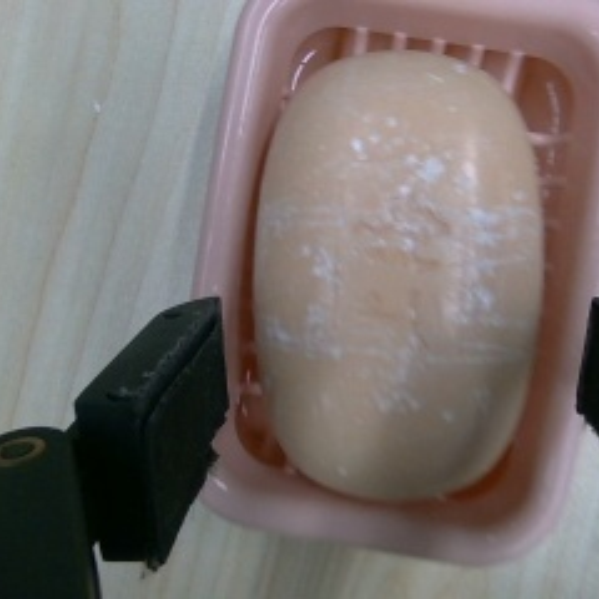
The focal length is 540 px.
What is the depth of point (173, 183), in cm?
14.5
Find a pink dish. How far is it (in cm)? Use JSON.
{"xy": [552, 46], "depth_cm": 12.2}
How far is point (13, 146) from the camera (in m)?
0.146
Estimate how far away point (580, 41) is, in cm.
11.9
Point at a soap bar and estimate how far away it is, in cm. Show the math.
Position in the image: (398, 253)
Edge pixels: (398, 53), (398, 500)
Span in the image = 500 − 53 = 447 px
Real span ≈ 8.9 cm
Distance = focal length × real span / span in the image = 540 × 8.9 / 447 = 10.8 cm
